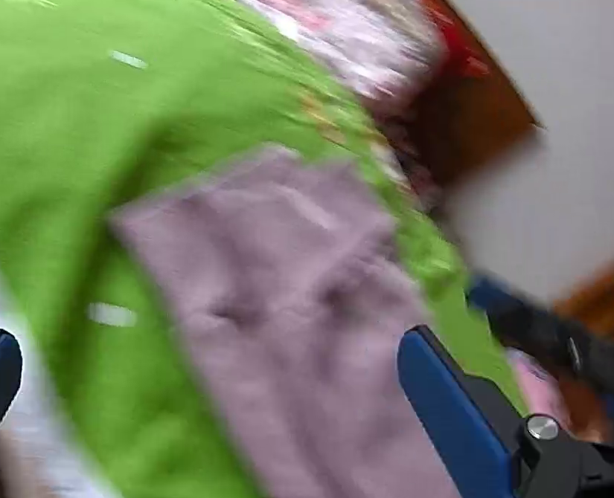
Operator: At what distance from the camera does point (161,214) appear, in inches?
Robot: ~8.2 in
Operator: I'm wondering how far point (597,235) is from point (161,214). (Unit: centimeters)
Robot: ~176.2 cm
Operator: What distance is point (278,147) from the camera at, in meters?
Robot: ~0.298 m
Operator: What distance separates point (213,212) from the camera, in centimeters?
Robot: ~22.9 cm
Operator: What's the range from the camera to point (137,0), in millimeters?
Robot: ~292 mm
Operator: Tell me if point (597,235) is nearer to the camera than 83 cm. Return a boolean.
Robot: false
